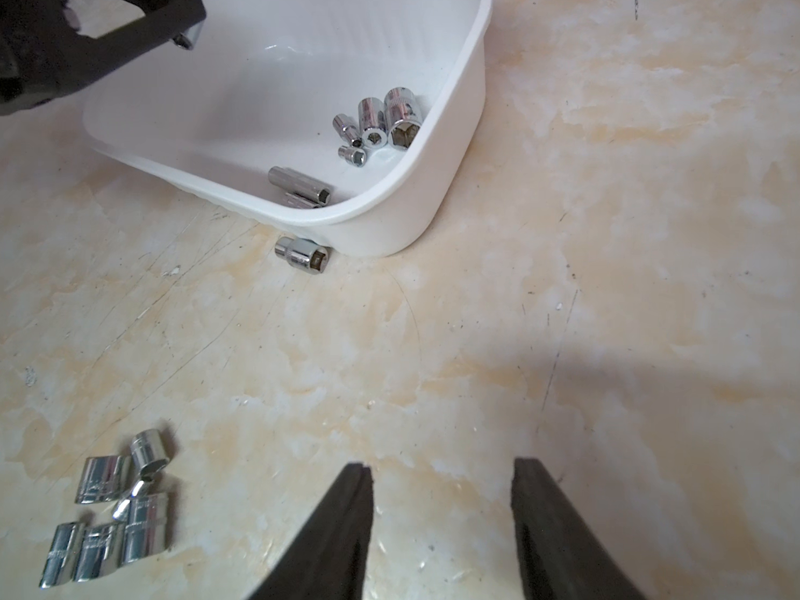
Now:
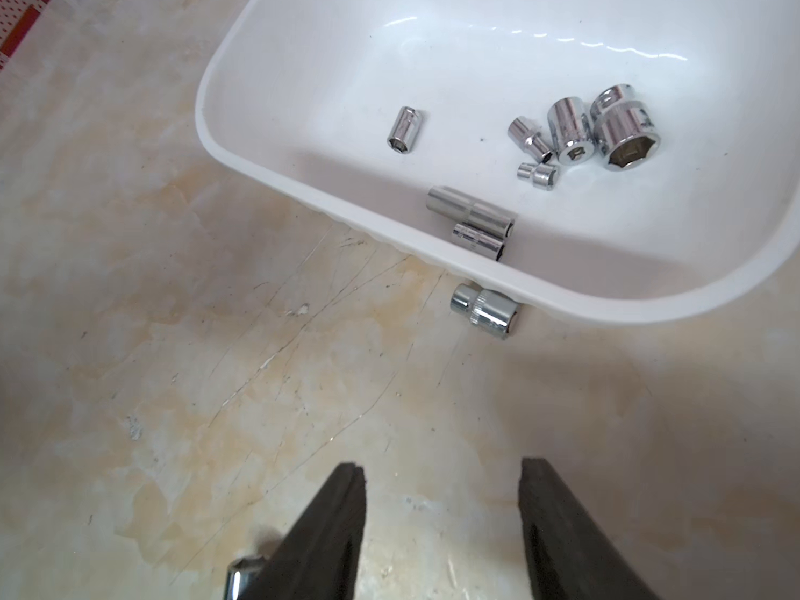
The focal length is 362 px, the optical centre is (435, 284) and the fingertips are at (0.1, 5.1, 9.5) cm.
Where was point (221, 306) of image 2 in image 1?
[112, 274]
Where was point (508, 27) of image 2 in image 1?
[343, 50]
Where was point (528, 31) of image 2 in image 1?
[356, 53]
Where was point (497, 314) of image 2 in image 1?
[303, 253]
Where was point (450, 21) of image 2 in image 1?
[306, 46]
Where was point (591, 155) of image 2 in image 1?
[386, 140]
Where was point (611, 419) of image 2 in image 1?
[381, 324]
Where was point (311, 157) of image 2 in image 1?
[192, 152]
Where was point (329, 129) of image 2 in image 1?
[211, 132]
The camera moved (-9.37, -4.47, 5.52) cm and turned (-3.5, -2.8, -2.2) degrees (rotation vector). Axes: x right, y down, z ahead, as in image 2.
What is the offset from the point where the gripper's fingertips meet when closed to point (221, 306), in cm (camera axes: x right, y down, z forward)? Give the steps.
Match in image 1: (112, 274)
Lens distortion: small
With the camera's turn undone = (112, 274) rotated by (3.5, 2.8, 2.2) degrees = (142, 241)
Parallax in x = 142 - 221 = -79 px
Pixels from centre = 142 - 435 = -293 px
Depth = (focal length * move right - pixels from centre * move ahead) / parallax = (362 * (-9.37) - (-293) * 5.52) / (-79) = (-3391.94 - (-1617.36)) / (-79) = -1774.58 / (-79) = 22.5 cm
Right of the camera = (x - centre x) * depth / focal length = (221 - 435) * 22.5 / 362 = -13.3 cm
Down from the camera = (y - centre y) * depth / focal length = (306 - 284) * 22.5 / 362 = 1.4 cm
Offset = (right, down, depth) - fingertips = (-13.3, 1.4, 22.5) - (0.1, 5.1, 9.5) = (-13.4, -3.7, 13.0) cm
Would closing now pinch that exact spot? no
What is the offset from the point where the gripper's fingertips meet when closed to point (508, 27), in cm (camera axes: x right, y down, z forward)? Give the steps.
Match in image 1: (343, 50)
Lens distortion: small
With the camera's turn undone = (343, 50) rotated by (3.5, 2.8, 2.2) degrees = (368, 17)
Parallax in x = 368 - 508 = -140 px
Pixels from centre = 368 - 435 = -67 px
Depth = (focal length * move right - pixels from centre * move ahead) / parallax = (362 * (-9.37) - (-67) * 5.52) / (-140) = (-3391.94 - (-369.84)) / (-140) = -3022.1 / (-140) = 21.6 cm
Right of the camera ≈ 4.4 cm
Down from the camera ≈ -14.3 cm
Offset = (right, down, depth) - fingertips = (4.4, -14.3, 21.6) - (0.1, 5.1, 9.5) = (4.3, -19.4, 12.1) cm
Would closing now pinch that exact spot? no
